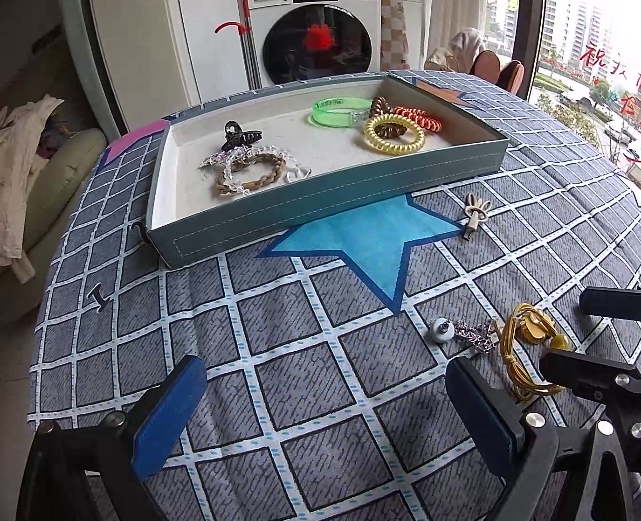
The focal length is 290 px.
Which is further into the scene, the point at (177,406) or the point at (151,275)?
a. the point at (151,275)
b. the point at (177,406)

a. the point at (151,275)

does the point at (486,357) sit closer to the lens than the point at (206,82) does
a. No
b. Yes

b. Yes

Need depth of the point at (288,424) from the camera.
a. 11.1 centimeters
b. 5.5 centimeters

a. 11.1 centimeters

